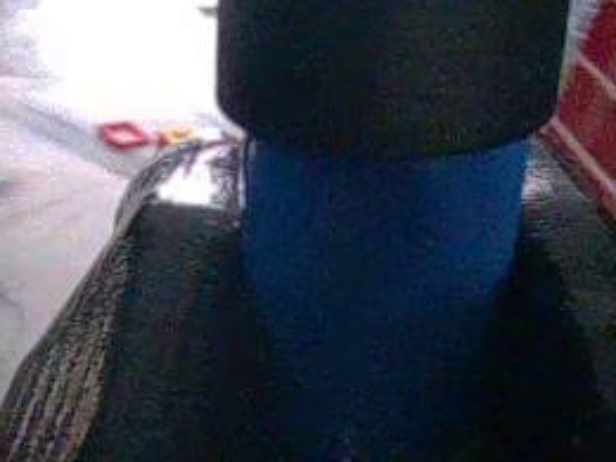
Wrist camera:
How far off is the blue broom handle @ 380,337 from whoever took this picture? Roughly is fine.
approx. 0.07 metres

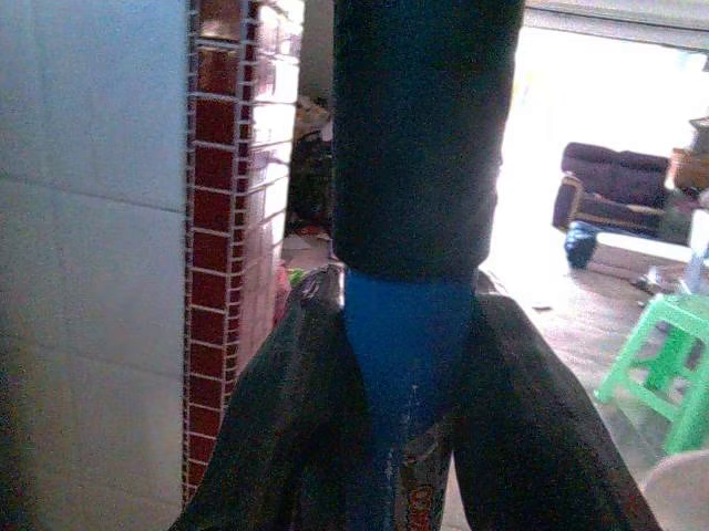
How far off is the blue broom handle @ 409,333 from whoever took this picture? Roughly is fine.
approx. 0.07 metres

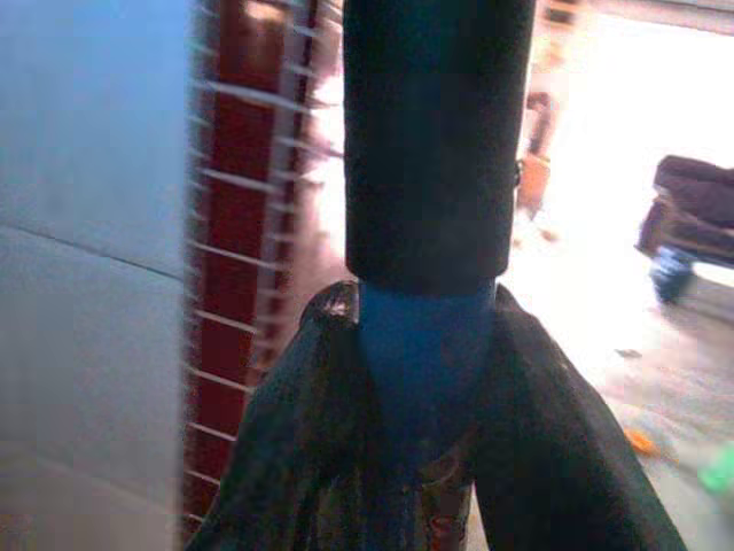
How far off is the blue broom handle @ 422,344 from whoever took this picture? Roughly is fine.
approx. 0.07 metres

